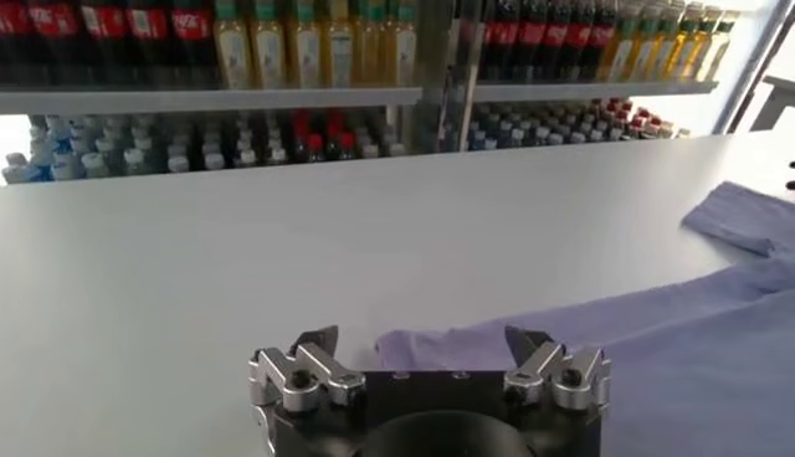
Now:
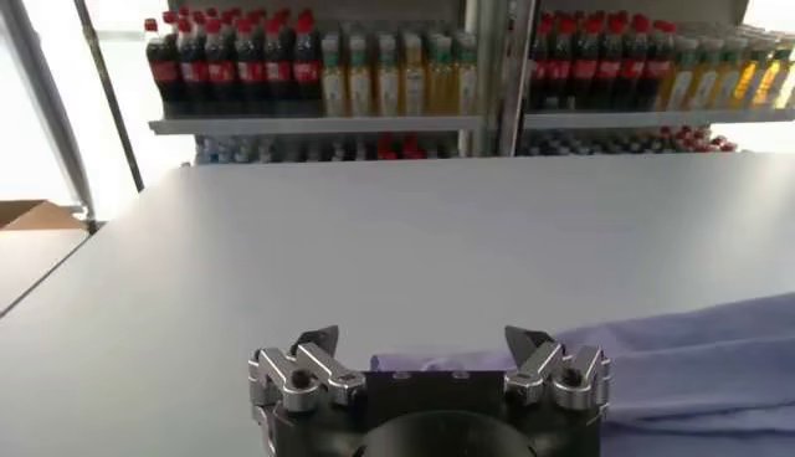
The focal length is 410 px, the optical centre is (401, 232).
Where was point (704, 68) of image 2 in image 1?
[643, 38]
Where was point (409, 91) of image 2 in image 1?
[334, 55]
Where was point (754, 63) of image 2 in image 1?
[684, 34]
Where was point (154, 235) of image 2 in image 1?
out of view
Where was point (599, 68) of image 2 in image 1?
[547, 34]
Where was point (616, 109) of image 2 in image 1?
[561, 80]
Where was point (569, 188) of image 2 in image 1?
[590, 194]
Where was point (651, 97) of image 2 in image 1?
[594, 67]
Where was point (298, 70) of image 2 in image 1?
[180, 22]
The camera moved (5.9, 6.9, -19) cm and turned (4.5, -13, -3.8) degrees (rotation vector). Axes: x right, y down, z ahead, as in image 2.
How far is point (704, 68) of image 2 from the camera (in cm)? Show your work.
Match in image 1: (643, 38)
Lens distortion: small
Corrected for the turn = (643, 38) rotated by (-4.5, 13, 3.8) degrees = (792, 66)
Disparity in x = 792 − 704 = 88 px
Pixels from centre = 792 − 401 = 391 px
Depth = (focal length × move right − pixels from centre × move ahead) / disparity = (410 × 5.9 − 391 × (-19)) / 88 = (2419 − (-7429)) / 88 = 9848 / 88 = 111.9 cm
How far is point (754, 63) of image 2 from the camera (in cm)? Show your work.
Match in image 1: (684, 34)
Lens distortion: small
Corrected for the turn = (684, 34) rotated by (-4.5, 13, 3.8) degrees = (850, 60)
Disparity in x = 850 − 754 = 96 px
Pixels from centre = 850 − 401 = 449 px
Depth = (focal length × move right − pixels from centre × move ahead) / disparity = (410 × 5.9 − 449 × (-19)) / 96 = (2419 − (-8531)) / 96 = 10950 / 96 = 114.1 cm
